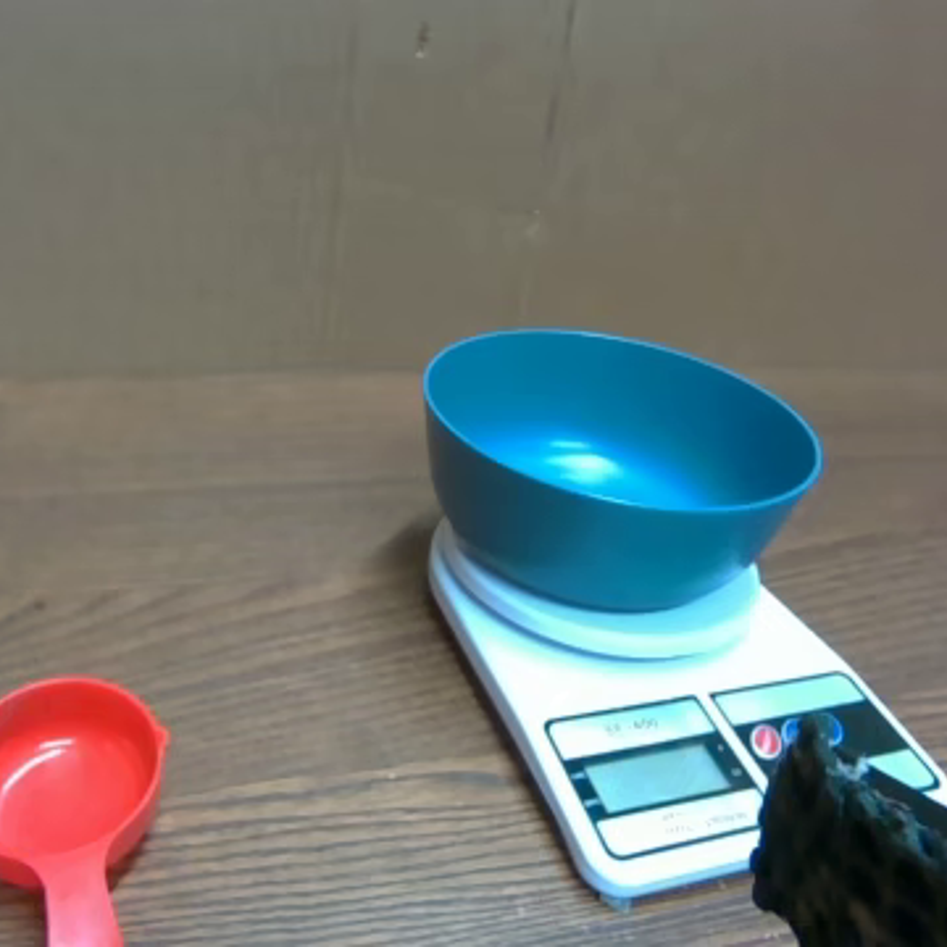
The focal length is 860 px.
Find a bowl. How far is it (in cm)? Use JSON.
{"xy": [624, 464], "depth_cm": 43.8}
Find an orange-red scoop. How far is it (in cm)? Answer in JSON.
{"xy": [64, 745], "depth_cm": 29.2}
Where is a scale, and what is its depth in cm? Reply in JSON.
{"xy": [653, 701], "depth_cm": 32.5}
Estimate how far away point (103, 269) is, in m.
0.563
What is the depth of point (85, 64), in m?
0.501
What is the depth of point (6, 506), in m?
0.438
